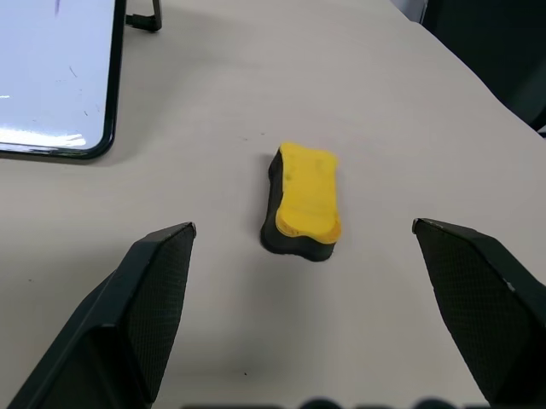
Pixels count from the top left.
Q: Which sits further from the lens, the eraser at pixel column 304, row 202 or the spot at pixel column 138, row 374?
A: the eraser at pixel column 304, row 202
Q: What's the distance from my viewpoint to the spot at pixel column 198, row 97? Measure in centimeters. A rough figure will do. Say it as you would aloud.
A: twenty-one centimetres
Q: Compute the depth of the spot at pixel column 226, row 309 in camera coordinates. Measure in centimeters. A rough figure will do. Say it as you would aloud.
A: thirteen centimetres
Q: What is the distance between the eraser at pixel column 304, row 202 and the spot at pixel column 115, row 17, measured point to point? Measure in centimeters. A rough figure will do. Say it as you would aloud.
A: fourteen centimetres
